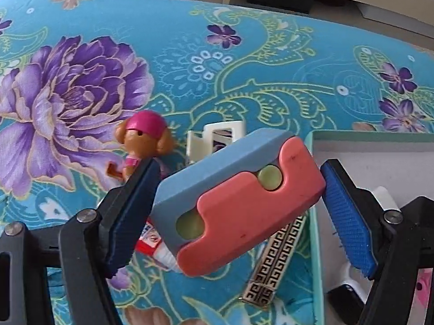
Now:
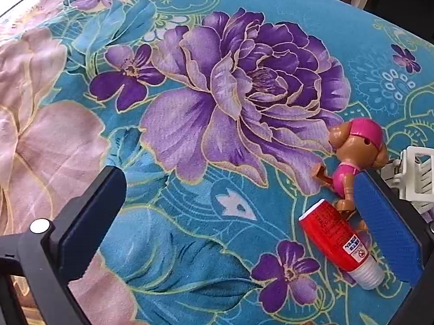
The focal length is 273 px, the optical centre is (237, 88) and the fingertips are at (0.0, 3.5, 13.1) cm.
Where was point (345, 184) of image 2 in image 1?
[126, 175]
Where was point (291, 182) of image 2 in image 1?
[93, 183]
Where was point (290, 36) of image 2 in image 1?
[101, 50]
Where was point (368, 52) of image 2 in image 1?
[177, 42]
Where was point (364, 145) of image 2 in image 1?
[138, 137]
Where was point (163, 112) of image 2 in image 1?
[1, 147]
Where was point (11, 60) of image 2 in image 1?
out of view
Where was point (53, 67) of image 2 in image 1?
out of view
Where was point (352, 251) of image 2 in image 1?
[143, 237]
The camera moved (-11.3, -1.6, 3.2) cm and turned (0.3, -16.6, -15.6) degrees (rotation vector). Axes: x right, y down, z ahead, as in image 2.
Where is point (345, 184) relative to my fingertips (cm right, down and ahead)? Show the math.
In image 1: (126, 175)
Lens distortion: too large to triangulate
Depth by eye ~ 16.5 cm
Right of the camera ~ 7.3 cm
Down from the camera ~ 6.4 cm
From the fingertips = (right, down, depth) - fingertips = (7.3, 6.4, 16.5) - (0.0, 3.5, 13.1) = (7.3, 2.9, 3.4) cm
Between the fingers? no
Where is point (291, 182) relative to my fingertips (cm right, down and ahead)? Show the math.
In image 1: (93, 183)
Lens distortion: too large to triangulate
Depth by eye ~ 18.6 cm
Right of the camera ~ 3.9 cm
Down from the camera ~ 6.8 cm
From the fingertips = (right, down, depth) - fingertips = (3.9, 6.8, 18.6) - (0.0, 3.5, 13.1) = (3.9, 3.3, 5.5) cm
Between the fingers? no
